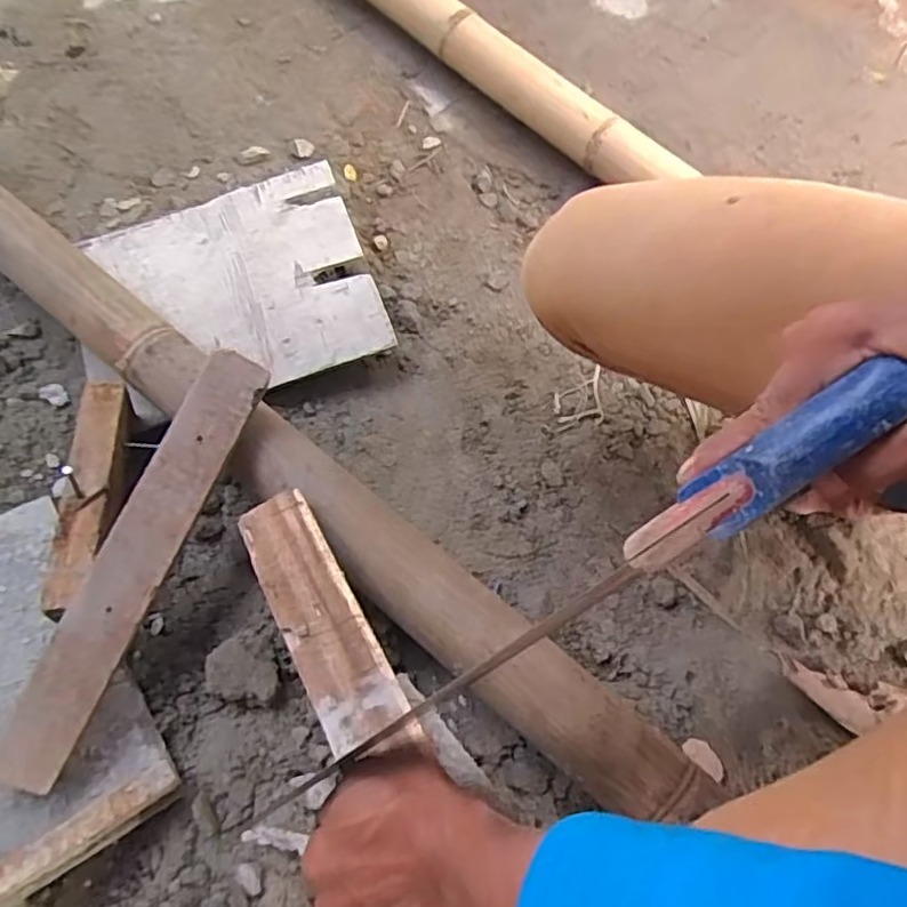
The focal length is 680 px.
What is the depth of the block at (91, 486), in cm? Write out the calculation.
Edge pixels: (114, 383), (58, 619)
Actual span ~ 20.7 cm
Span in pixels = sqrt((114 - 58)**2 + (619 - 383)**2) = 243 px
Depth = focal length * actual span / span in pixels = 680 * 20.7 / 243 = 57.9 cm
